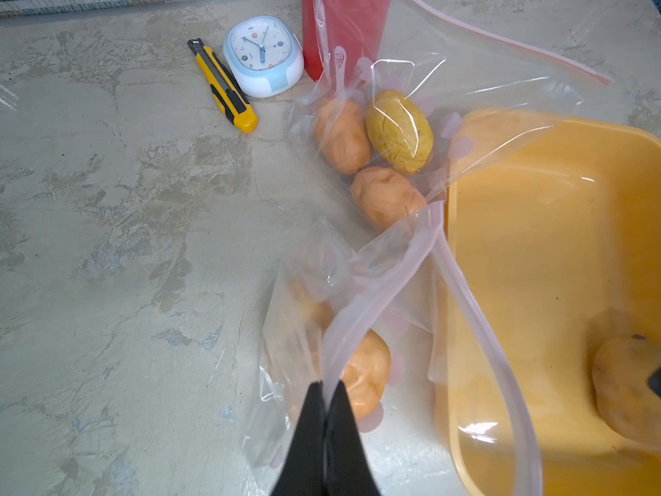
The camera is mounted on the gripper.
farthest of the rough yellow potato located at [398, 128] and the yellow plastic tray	the yellow plastic tray
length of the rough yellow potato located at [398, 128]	79 mm
